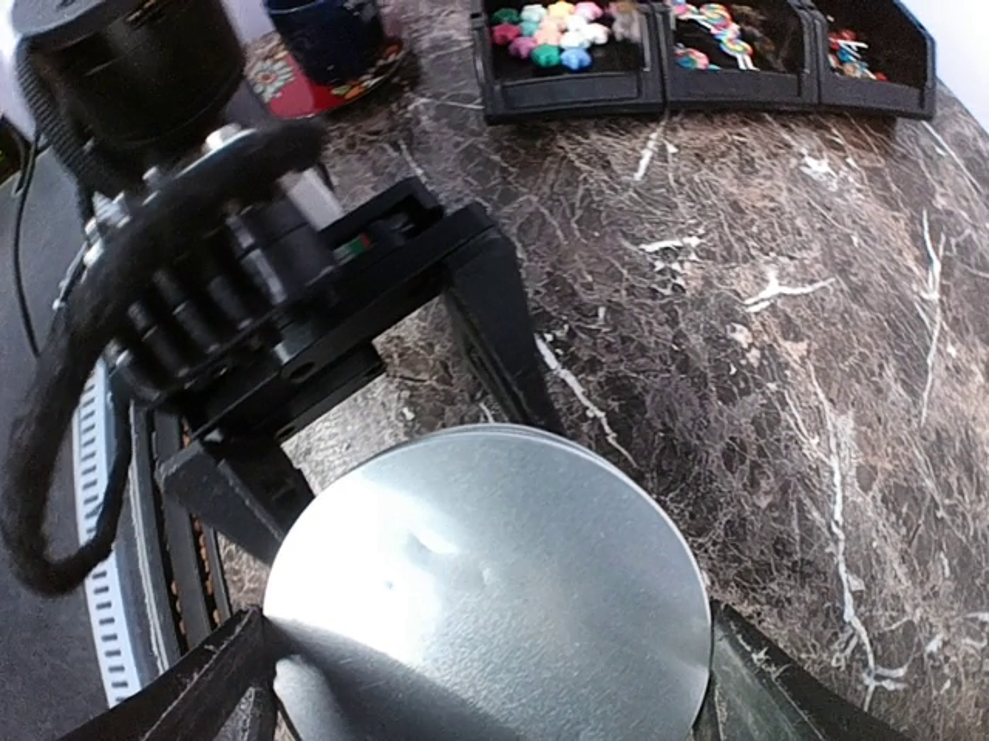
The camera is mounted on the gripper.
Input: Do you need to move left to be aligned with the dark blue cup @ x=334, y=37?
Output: yes
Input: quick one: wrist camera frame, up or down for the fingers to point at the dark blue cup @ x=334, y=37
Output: up
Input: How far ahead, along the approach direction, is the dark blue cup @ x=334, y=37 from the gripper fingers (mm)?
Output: roughly 362 millimeters
